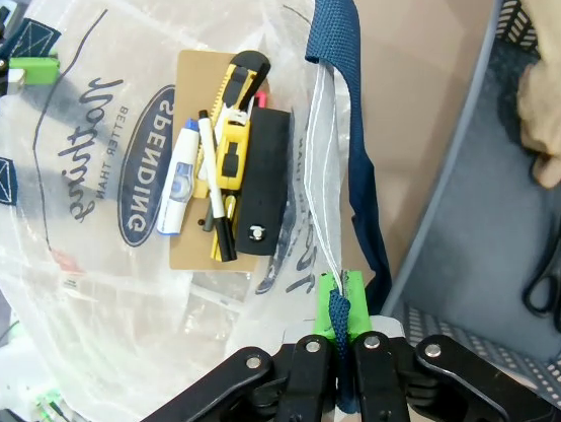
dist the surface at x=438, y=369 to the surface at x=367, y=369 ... 0.8 in
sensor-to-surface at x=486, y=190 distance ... 11.7 in
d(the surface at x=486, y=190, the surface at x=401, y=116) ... 4.1 in
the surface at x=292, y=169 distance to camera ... 8.9 in
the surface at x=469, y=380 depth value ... 3.2 in
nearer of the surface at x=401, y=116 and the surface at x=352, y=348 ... the surface at x=352, y=348
